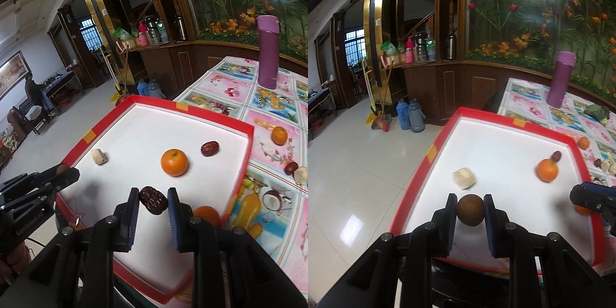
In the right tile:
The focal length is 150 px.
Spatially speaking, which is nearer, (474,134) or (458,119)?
(474,134)

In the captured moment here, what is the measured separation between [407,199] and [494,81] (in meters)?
1.41

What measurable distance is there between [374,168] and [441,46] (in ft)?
4.62

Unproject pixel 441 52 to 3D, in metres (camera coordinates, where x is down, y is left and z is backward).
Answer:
(-1.062, 0.231, -1.251)

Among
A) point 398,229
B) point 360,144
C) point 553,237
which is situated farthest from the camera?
point 360,144

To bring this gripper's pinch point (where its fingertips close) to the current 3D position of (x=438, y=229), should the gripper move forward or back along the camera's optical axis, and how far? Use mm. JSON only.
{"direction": "back", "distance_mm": 52}

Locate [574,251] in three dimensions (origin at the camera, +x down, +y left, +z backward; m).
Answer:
(0.049, -0.056, -0.044)

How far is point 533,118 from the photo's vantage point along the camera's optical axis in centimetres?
35.6

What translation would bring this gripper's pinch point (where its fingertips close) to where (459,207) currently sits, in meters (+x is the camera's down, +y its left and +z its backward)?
(0.001, 0.009, 0.022)

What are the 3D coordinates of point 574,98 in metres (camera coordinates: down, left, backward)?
(-0.264, -0.512, -0.489)

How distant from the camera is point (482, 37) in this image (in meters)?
1.08

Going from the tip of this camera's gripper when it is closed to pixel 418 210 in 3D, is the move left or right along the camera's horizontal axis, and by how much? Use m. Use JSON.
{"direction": "left", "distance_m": 0.060}

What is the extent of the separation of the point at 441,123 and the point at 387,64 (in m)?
1.06

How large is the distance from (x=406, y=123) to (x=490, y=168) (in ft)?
5.24

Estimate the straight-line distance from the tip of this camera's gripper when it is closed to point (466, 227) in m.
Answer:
0.05

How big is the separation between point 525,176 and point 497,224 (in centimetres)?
14.7

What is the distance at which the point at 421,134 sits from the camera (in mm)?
1598

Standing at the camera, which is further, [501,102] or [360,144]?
[360,144]

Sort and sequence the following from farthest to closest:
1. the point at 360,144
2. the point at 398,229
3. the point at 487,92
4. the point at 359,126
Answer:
1. the point at 359,126
2. the point at 360,144
3. the point at 487,92
4. the point at 398,229

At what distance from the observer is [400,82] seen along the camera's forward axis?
1761mm

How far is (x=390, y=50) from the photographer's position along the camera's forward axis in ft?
4.12

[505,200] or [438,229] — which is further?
[505,200]

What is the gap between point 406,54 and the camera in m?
1.30

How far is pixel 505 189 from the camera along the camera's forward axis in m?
0.19

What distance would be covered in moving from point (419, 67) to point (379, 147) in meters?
0.97

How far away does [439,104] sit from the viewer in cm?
150.7

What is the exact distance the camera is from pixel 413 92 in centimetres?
150.5
